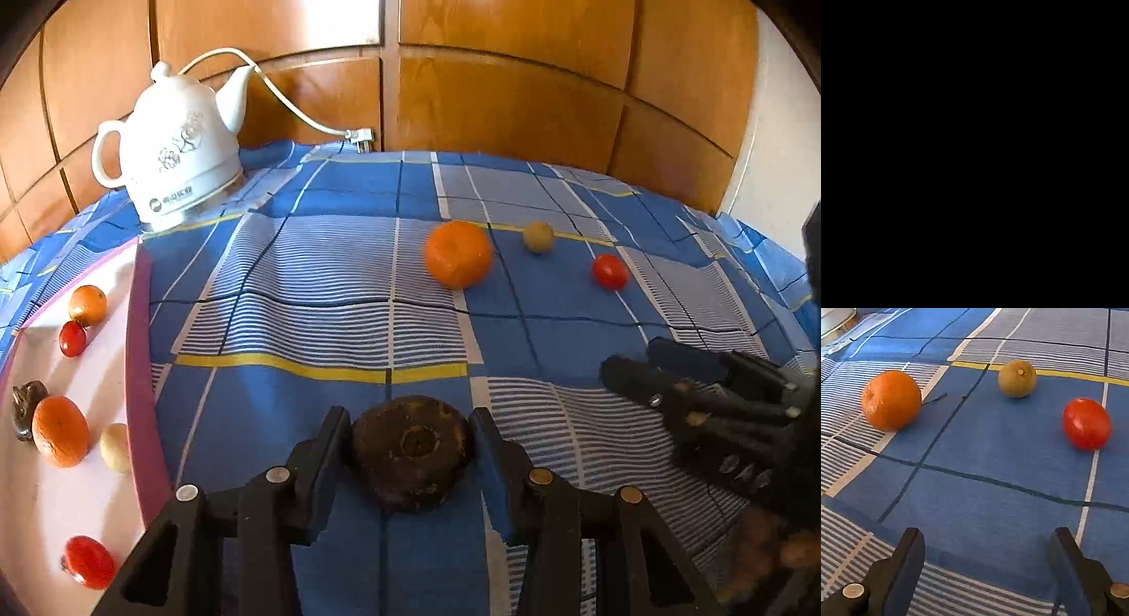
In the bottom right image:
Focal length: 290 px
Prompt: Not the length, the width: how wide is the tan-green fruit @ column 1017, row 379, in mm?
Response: 26

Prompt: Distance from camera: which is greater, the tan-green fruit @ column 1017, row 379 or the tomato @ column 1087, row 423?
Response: tan-green fruit

